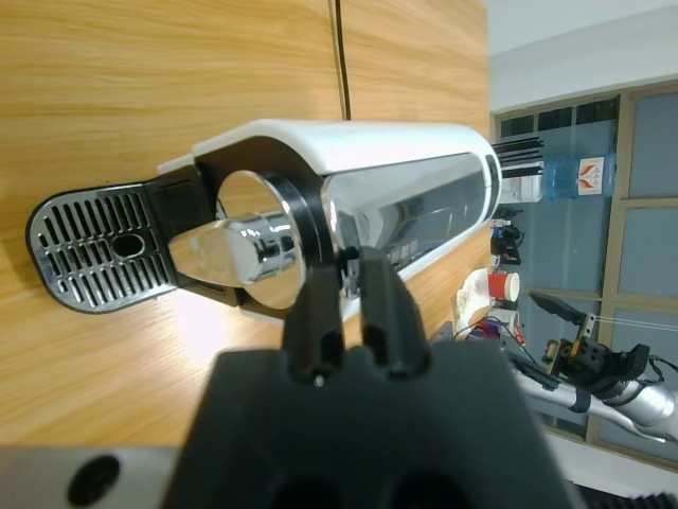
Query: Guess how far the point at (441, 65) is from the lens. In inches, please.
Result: 24.2 inches.
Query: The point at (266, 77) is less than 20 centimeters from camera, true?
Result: Nope.
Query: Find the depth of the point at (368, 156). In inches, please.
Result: 5.8 inches.
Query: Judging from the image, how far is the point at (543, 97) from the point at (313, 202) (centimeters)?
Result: 193.1 centimeters.
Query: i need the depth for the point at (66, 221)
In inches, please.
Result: 7.8 inches.
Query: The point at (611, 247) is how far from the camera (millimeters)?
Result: 1833 millimeters.
